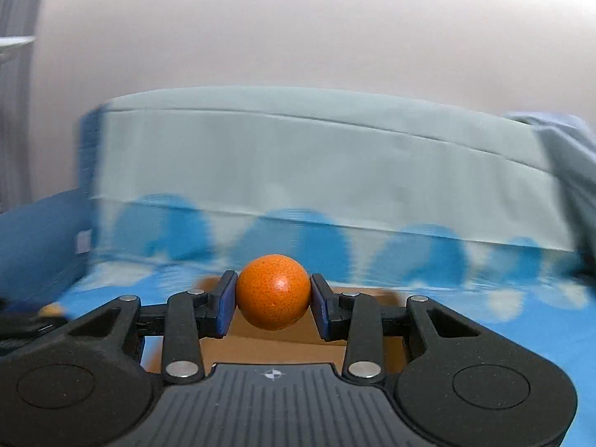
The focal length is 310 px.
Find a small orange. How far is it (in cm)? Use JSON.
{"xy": [273, 290], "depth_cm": 11.8}
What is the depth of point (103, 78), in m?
0.813
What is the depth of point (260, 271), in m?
0.125
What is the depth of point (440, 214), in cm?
64.6
